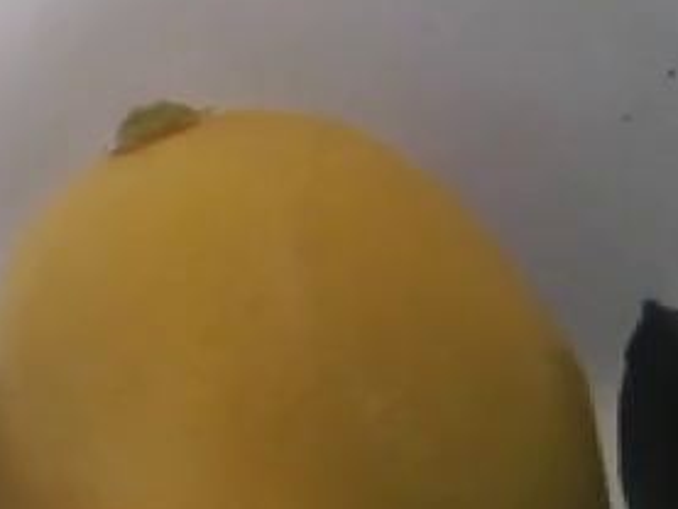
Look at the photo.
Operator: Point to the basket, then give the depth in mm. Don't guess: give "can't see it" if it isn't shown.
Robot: can't see it
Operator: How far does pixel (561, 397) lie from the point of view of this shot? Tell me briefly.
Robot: Approximately 105 mm.
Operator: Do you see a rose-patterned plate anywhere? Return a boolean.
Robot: False
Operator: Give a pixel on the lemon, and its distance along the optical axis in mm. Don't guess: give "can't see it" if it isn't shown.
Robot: (285, 400), 89 mm
